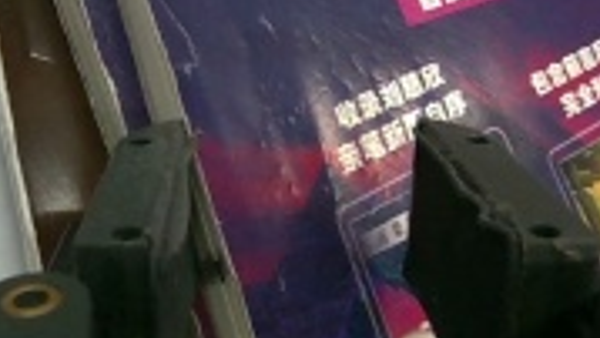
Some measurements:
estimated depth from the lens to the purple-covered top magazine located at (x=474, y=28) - 5.4 in
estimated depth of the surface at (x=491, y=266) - 3.2 in
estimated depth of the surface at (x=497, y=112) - 5.1 in
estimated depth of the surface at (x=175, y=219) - 3.1 in
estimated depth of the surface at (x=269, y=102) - 3.9 in
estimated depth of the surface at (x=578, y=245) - 2.9 in
